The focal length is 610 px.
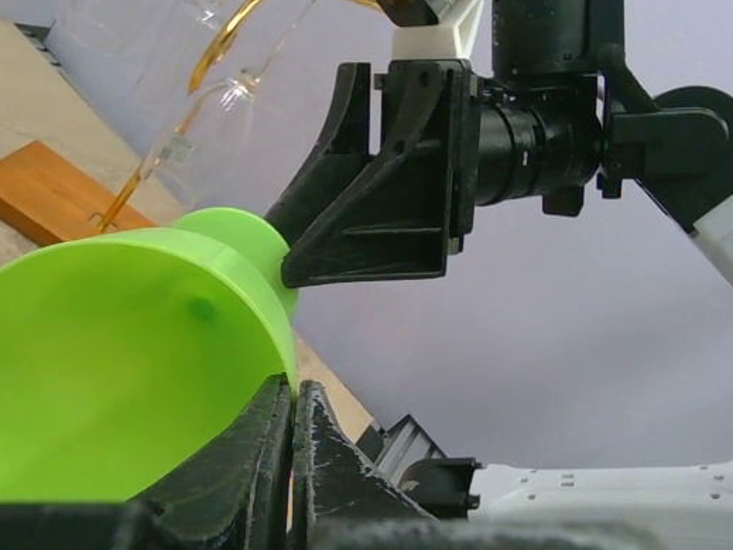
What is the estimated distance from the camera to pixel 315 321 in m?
0.791

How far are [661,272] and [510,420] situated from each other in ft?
0.779

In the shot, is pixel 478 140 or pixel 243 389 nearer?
pixel 243 389

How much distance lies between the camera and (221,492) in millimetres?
79

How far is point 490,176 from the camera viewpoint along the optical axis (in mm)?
327

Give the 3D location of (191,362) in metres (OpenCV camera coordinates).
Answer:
(-0.047, 0.023, 0.158)

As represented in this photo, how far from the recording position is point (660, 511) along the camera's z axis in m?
0.385

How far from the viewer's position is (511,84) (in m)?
0.350

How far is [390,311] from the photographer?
758mm

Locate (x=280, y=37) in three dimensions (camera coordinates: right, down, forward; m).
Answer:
(-0.107, -0.289, 0.744)

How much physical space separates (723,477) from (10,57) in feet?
2.740

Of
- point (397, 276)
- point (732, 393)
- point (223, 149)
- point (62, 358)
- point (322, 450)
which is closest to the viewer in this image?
point (322, 450)

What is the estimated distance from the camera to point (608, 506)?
0.397 m

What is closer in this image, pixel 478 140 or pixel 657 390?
pixel 478 140

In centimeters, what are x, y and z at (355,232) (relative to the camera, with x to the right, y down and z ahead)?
(-0.6, -2.0, 28.8)

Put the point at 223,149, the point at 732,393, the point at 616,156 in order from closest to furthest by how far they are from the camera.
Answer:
1. the point at 616,156
2. the point at 223,149
3. the point at 732,393

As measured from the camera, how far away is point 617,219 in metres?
0.657

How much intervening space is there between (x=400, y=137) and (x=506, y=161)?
7.5 centimetres

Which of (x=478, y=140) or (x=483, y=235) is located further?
(x=483, y=235)

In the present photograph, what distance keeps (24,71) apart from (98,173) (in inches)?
6.88

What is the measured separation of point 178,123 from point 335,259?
0.245 metres

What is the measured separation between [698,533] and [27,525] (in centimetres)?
43.3

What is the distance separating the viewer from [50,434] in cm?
14.3
